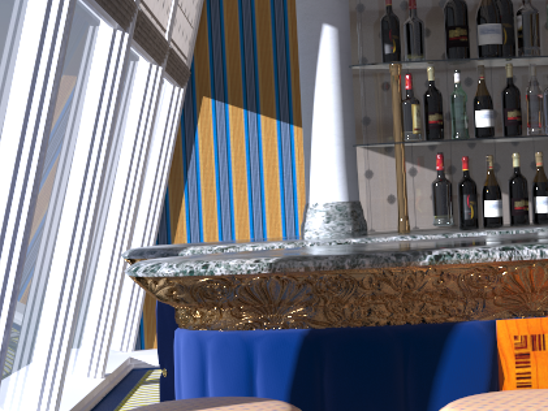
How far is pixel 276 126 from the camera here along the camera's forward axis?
920 cm

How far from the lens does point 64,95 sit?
24829 millimetres

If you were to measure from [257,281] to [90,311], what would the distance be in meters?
10.5

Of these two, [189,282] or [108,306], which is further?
[108,306]

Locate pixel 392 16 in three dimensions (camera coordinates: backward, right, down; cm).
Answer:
(-382, 39, -63)

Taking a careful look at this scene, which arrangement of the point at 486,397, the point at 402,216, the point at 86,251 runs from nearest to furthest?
the point at 486,397 < the point at 402,216 < the point at 86,251

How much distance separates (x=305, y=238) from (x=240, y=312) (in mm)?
1249

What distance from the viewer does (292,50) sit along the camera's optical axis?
9.20 meters

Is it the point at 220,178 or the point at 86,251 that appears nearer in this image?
the point at 86,251

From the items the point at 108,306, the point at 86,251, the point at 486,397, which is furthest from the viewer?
the point at 108,306

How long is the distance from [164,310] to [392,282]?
4.67 ft

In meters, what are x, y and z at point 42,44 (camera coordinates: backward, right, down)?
(-4.68, -0.94, -0.65)

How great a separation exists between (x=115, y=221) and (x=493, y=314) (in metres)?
5.35

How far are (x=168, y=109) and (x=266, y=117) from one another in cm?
78

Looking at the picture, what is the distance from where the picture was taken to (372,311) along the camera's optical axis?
2552mm

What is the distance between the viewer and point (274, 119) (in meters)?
9.20

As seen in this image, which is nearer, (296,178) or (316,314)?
(316,314)

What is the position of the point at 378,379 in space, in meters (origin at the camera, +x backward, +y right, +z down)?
(-2.55, 0.23, 0.38)

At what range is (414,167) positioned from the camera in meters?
3.91

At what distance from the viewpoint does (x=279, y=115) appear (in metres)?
9.20

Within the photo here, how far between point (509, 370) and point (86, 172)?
156 inches

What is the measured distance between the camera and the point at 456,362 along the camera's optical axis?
2543 mm

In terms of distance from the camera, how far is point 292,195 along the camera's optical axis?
920cm
